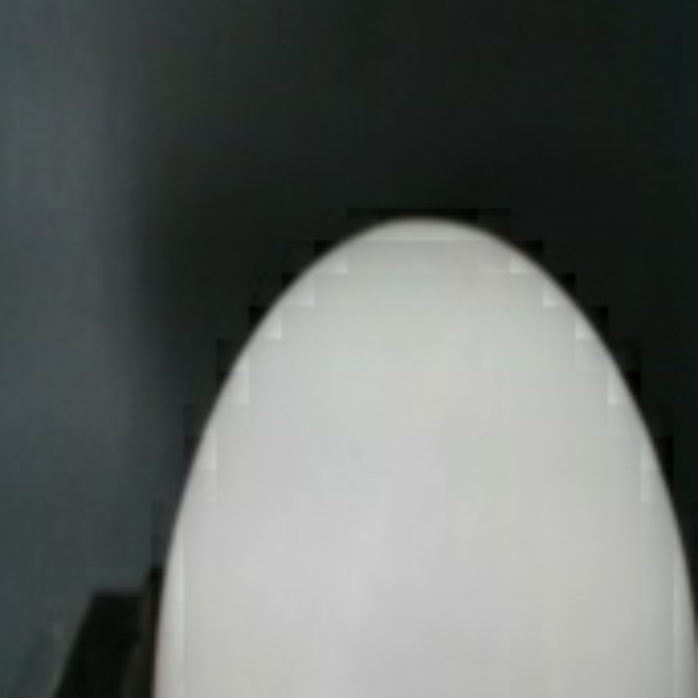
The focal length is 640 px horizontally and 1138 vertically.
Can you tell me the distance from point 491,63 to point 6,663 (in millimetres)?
109

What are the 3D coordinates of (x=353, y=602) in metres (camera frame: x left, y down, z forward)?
(0.000, 0.015, 0.070)

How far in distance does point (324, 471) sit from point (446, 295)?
0.68 inches

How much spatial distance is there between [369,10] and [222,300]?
0.04 meters

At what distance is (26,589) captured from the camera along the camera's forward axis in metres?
0.12

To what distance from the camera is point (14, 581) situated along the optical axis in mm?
125

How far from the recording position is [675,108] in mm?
95

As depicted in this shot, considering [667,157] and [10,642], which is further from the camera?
[10,642]

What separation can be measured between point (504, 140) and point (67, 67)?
7.1cm

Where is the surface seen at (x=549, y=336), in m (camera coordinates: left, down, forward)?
(-0.022, -0.001, 0.069)

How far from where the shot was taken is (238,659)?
2.84 inches

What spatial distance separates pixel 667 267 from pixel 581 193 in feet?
0.05

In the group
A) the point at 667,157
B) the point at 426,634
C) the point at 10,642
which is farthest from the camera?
the point at 10,642

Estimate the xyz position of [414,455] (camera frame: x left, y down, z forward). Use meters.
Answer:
(-0.007, 0.006, 0.070)

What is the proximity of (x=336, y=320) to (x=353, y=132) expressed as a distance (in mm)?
35

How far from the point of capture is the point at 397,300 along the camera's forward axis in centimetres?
7.1

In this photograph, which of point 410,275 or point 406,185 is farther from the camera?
point 406,185

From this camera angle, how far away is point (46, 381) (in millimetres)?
117

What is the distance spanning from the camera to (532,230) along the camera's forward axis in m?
0.10

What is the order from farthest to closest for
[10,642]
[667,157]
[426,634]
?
[10,642] → [667,157] → [426,634]

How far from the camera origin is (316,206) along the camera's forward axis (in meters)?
0.10

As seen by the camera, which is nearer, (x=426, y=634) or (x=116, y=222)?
(x=426, y=634)

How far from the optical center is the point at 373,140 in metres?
0.10
